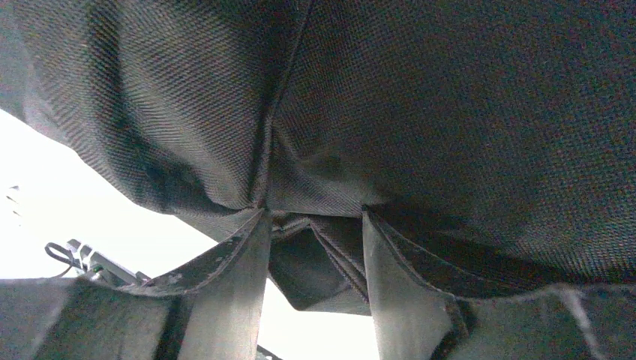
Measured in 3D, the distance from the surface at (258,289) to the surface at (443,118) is 8.5 cm.
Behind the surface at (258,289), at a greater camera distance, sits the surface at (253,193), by 2.4 cm.
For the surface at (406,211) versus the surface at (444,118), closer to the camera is the surface at (444,118).
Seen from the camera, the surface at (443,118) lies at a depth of 10.0 cm.
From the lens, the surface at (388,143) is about 11.2 cm away.
